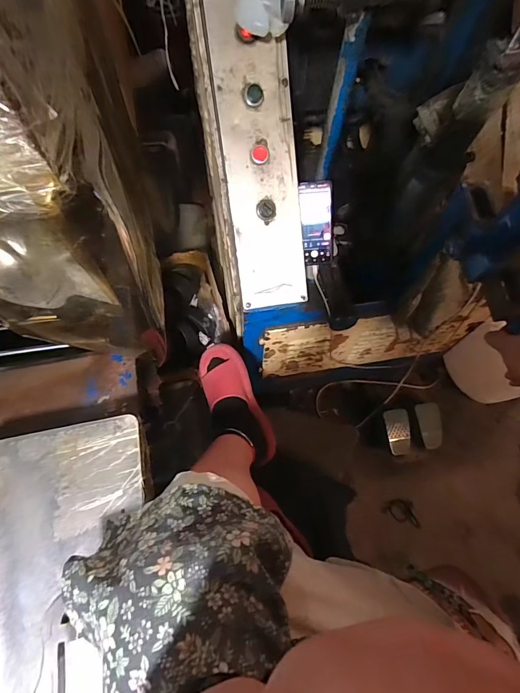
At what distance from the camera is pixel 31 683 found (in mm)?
387

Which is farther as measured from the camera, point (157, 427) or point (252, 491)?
point (157, 427)

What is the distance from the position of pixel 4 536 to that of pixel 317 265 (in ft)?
2.210

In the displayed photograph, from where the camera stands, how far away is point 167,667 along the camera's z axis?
0.943 ft

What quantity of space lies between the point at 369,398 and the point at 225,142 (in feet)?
3.233

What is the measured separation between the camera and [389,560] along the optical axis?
1.157 m

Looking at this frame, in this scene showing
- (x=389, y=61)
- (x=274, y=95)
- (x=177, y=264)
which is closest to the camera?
(x=274, y=95)

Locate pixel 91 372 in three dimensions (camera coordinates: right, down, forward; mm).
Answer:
(-275, 42, 609)

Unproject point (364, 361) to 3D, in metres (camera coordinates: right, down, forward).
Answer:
(0.292, 0.043, 1.051)

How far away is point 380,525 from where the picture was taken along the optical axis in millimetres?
1201

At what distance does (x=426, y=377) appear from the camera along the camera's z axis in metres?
1.282

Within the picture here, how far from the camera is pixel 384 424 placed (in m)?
1.196

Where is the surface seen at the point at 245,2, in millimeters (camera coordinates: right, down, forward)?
(-21, -494, 538)

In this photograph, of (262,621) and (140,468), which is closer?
(262,621)

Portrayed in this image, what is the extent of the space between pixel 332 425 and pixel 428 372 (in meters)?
0.371

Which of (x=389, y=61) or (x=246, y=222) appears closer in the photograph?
(x=246, y=222)

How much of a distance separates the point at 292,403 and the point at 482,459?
65.7 centimetres

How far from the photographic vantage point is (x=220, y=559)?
33.0cm

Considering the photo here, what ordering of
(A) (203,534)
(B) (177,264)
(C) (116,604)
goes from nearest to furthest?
(C) (116,604) → (A) (203,534) → (B) (177,264)

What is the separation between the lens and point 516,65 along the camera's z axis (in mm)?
416

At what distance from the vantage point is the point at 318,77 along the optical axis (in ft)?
2.597

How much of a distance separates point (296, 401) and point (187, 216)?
75.9cm

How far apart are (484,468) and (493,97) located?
115.9 centimetres
